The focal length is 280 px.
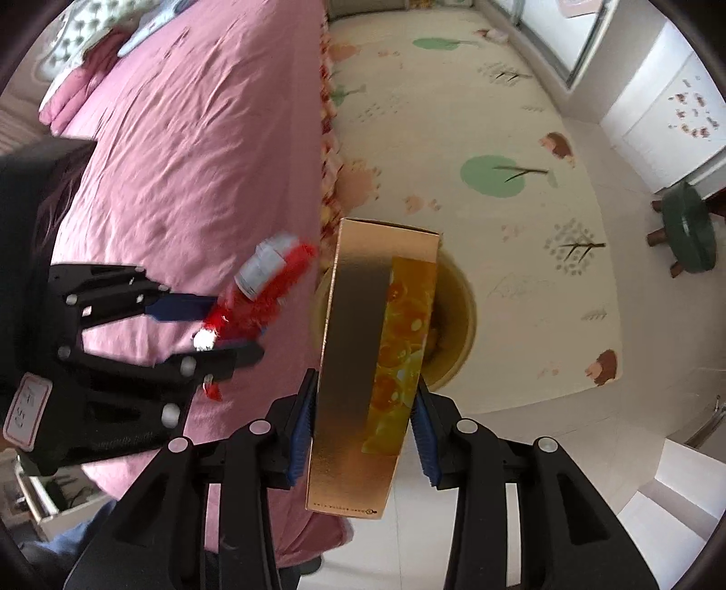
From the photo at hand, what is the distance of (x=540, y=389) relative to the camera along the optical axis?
2.123 ft

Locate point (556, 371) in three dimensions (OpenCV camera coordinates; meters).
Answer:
(0.557, 0.192, 0.640)

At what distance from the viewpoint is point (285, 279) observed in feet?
0.454

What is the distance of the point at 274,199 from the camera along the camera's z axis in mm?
317

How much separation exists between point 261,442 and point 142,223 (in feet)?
1.222

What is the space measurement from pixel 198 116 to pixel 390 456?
459mm

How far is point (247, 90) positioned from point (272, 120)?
0.226 ft

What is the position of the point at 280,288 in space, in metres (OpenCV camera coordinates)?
(-0.042, -0.008, 0.140)

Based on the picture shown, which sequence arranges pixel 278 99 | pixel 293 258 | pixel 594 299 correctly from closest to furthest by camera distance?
1. pixel 293 258
2. pixel 278 99
3. pixel 594 299

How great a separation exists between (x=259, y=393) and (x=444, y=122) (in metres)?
0.928

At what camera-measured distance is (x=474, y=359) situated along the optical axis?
691mm

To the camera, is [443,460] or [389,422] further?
[389,422]

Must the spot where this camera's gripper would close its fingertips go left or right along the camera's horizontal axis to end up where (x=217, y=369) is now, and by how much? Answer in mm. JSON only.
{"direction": "left", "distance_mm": 72}

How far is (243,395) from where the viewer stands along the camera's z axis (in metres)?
0.246

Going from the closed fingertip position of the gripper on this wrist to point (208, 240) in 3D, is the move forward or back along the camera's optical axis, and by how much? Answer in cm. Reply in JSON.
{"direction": "forward", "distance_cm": 13.2}

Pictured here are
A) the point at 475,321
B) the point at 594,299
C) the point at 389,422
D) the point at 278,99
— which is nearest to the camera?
the point at 389,422

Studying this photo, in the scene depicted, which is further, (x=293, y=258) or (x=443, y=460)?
(x=293, y=258)

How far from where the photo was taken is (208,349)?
0.395ft

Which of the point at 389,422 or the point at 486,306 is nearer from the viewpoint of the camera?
the point at 389,422

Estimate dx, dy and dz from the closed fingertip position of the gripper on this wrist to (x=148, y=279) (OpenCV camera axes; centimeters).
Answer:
(-13.6, -5.3, 0.9)

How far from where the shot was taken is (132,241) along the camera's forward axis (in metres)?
0.280

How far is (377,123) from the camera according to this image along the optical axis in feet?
2.572

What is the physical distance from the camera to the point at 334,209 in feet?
2.057

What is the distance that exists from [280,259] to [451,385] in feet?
2.202

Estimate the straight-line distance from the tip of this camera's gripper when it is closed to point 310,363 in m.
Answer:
0.270

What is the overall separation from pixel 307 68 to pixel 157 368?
0.659 m

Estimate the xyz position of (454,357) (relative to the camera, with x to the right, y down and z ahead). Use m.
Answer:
(0.165, 0.094, 0.470)
